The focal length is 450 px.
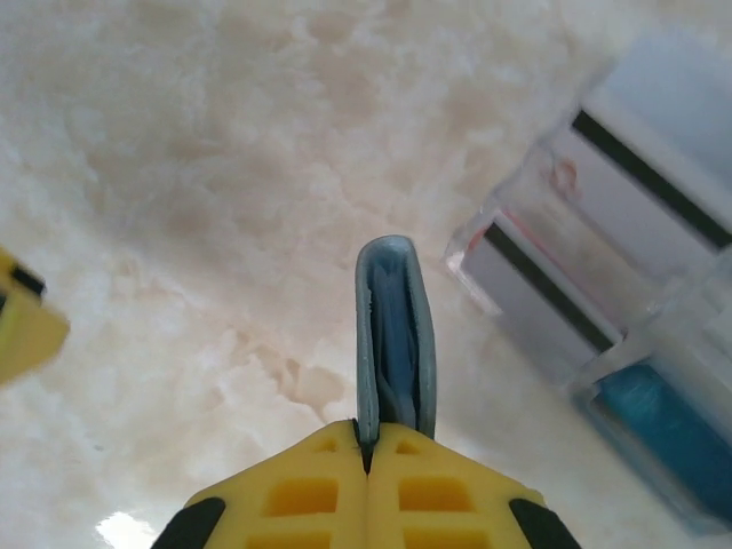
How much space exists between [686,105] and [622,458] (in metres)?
0.177

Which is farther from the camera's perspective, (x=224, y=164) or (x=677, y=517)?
(x=224, y=164)

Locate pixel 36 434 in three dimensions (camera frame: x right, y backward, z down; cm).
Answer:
(-19.6, -26.4, 9.2)

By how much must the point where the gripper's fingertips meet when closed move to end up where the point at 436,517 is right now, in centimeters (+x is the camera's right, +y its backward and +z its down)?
(0.9, 3.4, -0.4)

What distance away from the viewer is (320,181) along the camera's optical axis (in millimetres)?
307

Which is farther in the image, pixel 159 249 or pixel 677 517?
pixel 159 249

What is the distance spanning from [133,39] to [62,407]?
28.8cm

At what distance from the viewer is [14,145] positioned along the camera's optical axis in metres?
0.334

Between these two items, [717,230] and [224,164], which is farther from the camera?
[224,164]

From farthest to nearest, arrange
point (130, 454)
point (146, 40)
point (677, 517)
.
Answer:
1. point (146, 40)
2. point (130, 454)
3. point (677, 517)

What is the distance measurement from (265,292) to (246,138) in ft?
0.386

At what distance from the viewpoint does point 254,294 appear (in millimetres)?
283

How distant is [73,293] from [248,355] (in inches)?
5.03

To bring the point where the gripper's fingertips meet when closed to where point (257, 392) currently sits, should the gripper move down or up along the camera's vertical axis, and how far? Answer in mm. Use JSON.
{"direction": "down", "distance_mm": 31}

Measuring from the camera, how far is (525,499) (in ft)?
0.206

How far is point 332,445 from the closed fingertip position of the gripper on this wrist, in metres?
0.015

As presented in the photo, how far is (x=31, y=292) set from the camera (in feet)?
0.619

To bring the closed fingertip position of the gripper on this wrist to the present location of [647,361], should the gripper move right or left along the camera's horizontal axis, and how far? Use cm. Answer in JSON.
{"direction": "right", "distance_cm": 12.9}

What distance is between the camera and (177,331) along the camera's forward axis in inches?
10.98

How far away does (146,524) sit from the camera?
0.244m

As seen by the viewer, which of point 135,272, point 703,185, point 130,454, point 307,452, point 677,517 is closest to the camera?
point 307,452

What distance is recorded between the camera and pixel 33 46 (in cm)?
36.6

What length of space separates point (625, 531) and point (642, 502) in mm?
17

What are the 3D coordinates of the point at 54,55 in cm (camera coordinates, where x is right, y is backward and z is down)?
(-25.3, -36.1, -18.2)

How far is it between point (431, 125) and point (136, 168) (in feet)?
0.698

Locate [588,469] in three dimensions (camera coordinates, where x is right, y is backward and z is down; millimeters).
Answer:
(119, -239, 102)

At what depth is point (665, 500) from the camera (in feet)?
0.757
